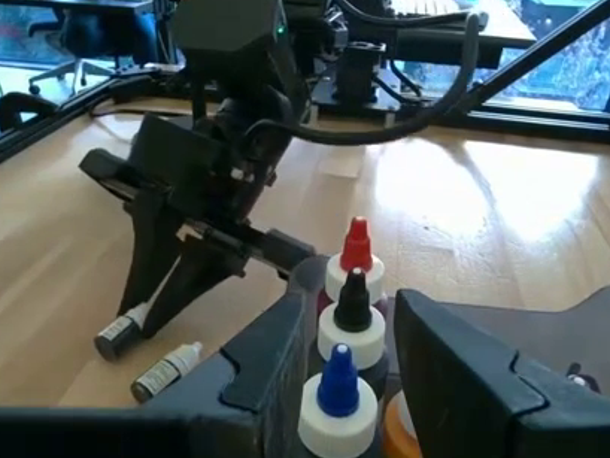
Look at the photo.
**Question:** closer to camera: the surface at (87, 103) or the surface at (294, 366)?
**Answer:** The surface at (294, 366)

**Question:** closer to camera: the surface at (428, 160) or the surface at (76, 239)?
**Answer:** The surface at (76, 239)

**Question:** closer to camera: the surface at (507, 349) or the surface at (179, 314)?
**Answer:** The surface at (507, 349)

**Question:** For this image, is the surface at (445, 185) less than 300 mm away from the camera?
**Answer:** Nope

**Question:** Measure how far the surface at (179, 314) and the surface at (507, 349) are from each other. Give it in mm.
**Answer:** Roughly 299 mm

